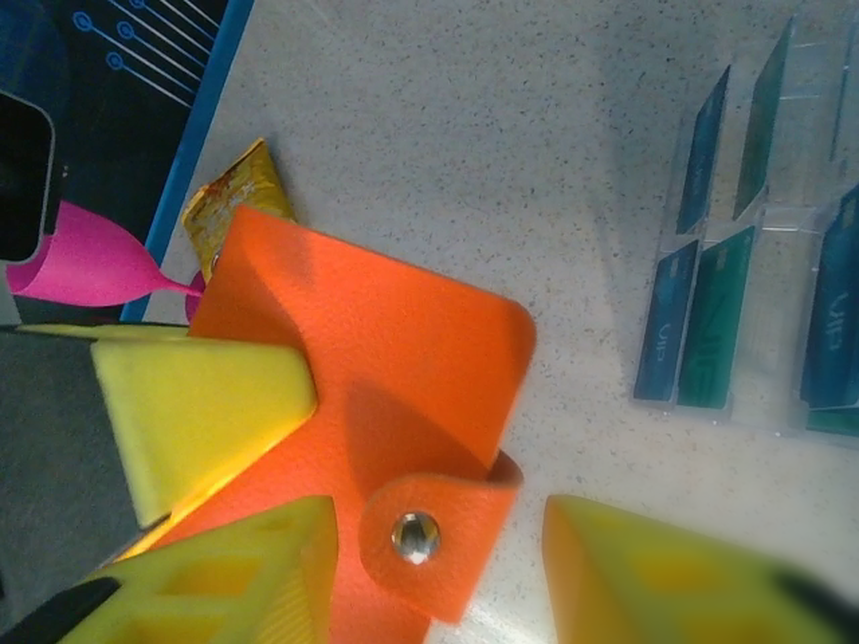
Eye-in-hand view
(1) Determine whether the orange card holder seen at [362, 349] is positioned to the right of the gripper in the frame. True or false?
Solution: false
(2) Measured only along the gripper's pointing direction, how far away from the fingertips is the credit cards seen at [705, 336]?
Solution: 0.165 m
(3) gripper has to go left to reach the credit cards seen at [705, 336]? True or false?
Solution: false
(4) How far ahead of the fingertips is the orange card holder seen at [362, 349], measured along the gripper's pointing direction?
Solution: 0.027 m
